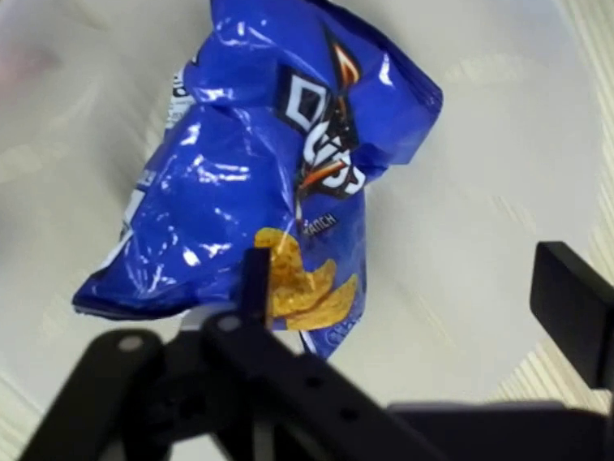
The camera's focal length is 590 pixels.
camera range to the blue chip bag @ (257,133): 16.7cm
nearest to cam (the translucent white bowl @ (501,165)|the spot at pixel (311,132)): the spot at pixel (311,132)
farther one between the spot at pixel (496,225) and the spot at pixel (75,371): the spot at pixel (496,225)
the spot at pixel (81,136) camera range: 21.6cm
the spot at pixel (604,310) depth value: 13.1cm
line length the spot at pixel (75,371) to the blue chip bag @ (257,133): 8.5cm
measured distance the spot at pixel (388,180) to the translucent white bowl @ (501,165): 5.6cm
